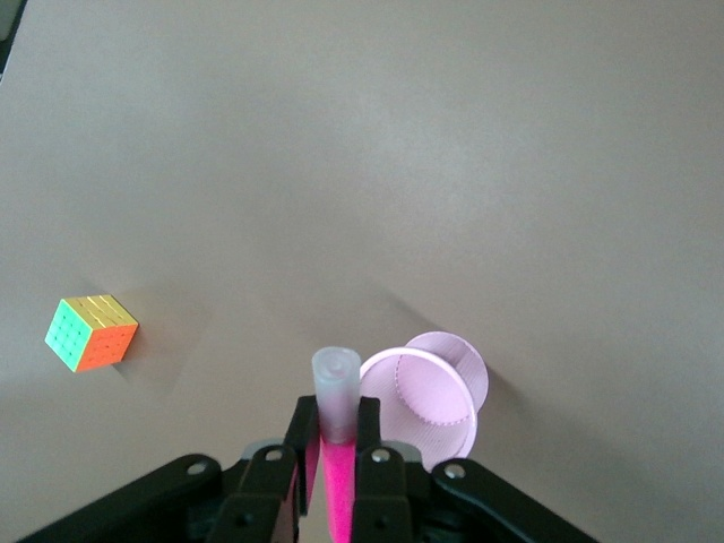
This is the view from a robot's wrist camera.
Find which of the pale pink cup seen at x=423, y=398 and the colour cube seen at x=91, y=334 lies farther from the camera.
the colour cube
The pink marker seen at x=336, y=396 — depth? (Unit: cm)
14.0 centimetres
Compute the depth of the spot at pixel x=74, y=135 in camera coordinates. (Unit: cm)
54.9 centimetres
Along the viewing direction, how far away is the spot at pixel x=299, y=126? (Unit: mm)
426 millimetres
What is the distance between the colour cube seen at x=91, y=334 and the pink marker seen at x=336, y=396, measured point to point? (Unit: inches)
17.1 inches
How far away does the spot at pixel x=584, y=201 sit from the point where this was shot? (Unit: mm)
334 millimetres
